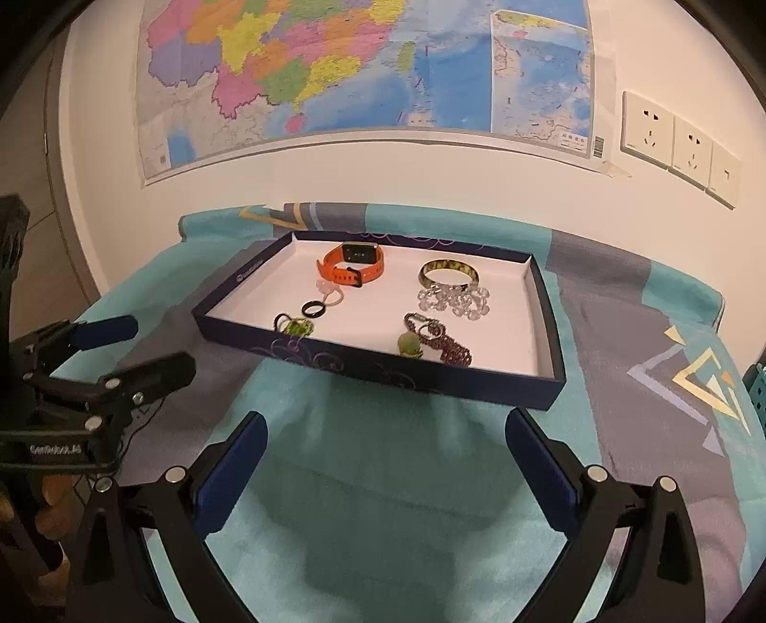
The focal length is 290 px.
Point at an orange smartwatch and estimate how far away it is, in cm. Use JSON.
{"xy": [349, 251], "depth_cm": 32.5}
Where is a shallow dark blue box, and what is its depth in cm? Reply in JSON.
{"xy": [520, 390], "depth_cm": 16.5}
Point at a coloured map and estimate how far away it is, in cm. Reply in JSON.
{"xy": [243, 98], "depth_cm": 32.6}
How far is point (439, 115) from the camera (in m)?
0.293
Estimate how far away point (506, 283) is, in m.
0.294
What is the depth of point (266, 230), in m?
0.450
